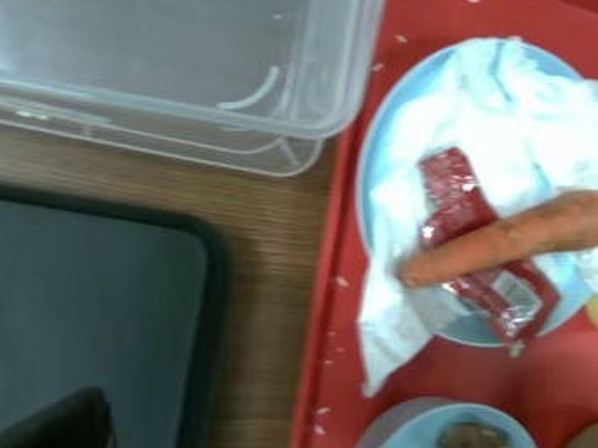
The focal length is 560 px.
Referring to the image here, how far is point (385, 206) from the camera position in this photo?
1.013 ft

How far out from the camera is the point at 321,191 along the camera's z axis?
318mm

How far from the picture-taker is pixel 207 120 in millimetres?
300

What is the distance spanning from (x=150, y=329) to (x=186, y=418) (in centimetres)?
5.2

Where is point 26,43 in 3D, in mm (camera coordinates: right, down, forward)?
(-128, -86, 283)

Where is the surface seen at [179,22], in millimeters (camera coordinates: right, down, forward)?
(-60, -103, 295)

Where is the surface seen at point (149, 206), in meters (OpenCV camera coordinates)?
(-0.076, -0.009, 0.300)

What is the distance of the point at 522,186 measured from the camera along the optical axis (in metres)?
0.335

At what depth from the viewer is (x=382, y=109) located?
298 millimetres

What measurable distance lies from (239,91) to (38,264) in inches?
5.17

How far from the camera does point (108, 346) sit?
297 millimetres

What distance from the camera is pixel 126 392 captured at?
0.300 metres

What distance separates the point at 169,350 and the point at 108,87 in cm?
13.7

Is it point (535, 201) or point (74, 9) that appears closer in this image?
point (74, 9)

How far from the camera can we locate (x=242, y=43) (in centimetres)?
30.0

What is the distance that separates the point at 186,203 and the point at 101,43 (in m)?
0.089

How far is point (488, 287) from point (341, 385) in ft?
0.344

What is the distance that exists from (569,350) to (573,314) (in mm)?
25

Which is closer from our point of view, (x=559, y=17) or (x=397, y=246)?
(x=397, y=246)

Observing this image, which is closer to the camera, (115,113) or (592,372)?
(115,113)

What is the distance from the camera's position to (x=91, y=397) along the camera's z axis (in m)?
0.095
